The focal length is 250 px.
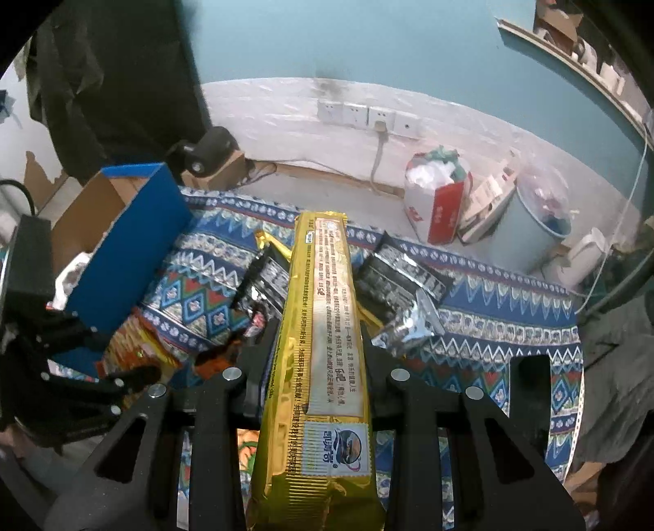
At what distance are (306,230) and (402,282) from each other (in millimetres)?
159

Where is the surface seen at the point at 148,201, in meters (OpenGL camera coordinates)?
(-0.228, 0.085, -0.280)

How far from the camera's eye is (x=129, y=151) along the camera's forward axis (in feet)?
2.02

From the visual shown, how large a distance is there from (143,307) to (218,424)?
317 mm

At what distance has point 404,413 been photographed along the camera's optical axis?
0.06 m

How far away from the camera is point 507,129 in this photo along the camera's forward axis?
1.684ft

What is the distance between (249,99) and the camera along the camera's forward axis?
2.529 feet

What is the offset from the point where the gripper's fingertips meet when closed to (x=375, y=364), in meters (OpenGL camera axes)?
(0.020, 0.000, 0.044)

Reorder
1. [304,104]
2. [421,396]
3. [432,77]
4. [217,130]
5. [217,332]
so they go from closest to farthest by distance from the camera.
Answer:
[421,396] < [217,332] < [432,77] < [304,104] < [217,130]

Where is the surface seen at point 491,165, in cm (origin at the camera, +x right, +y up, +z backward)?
(57.3, 32.5, -63.7)

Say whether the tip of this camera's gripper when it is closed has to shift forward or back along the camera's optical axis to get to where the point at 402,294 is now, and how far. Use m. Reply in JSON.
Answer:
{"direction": "forward", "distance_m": 0.133}

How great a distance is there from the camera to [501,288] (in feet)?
0.89

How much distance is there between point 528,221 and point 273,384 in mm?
763

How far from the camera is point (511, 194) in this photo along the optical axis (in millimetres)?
571

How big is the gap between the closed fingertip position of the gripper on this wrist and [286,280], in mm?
129

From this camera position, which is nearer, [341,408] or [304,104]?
[341,408]

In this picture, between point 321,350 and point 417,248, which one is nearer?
point 321,350

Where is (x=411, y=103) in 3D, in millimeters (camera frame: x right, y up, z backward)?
(284, 483, -606)

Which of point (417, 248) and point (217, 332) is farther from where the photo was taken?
point (417, 248)

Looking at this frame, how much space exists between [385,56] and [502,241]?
2.212 ft

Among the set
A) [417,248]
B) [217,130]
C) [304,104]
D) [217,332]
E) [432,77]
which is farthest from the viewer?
[217,130]

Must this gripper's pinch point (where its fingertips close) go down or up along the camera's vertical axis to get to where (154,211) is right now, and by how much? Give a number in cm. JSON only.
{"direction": "up", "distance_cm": 11.1}

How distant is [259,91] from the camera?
0.73m

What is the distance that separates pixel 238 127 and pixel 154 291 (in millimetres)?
859

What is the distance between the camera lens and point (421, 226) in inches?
27.88

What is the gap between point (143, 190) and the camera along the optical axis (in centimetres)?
26.4

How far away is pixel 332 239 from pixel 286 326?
0.07 m
